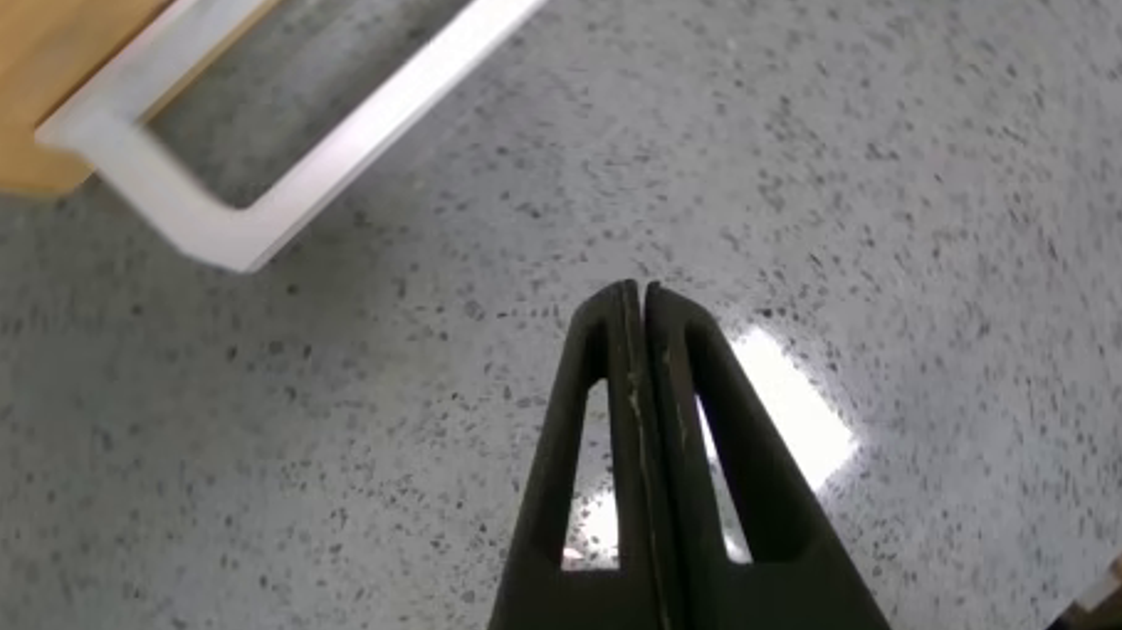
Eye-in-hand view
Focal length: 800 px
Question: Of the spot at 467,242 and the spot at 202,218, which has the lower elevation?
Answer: The spot at 467,242.

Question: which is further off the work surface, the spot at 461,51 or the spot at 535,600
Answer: The spot at 535,600.

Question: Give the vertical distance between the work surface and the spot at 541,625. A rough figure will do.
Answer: About 19 cm.

